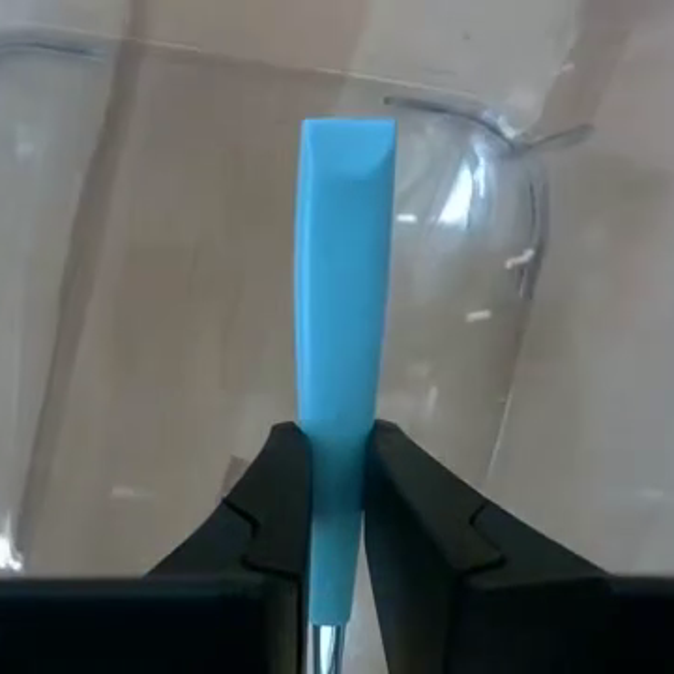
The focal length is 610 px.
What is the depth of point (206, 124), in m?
0.136
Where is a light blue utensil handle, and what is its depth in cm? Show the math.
Location: (347, 146)
Endpoints: (323, 624), (348, 119)
Span in the image = √((348 - 323)² + (624 - 119)²) = 506 px
True span ≈ 8.1 cm
Distance = focal length · true span / span in the image = 610 · 8.1 / 506 = 9.8 cm
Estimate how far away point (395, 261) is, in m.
0.142
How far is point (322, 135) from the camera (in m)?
0.092
